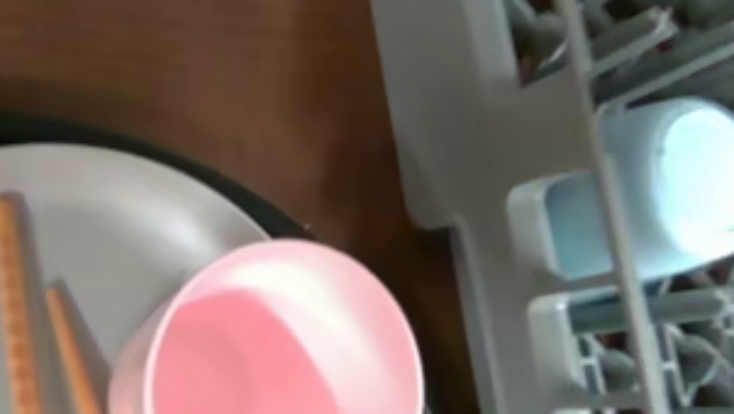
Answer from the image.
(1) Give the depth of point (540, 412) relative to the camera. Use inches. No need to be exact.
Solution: 11
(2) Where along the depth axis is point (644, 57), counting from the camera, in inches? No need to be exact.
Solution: 15
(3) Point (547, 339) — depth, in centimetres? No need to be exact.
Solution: 28
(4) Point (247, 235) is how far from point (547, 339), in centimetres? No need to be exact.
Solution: 11
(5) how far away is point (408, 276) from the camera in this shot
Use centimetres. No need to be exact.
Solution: 33
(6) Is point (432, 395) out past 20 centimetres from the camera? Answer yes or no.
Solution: yes
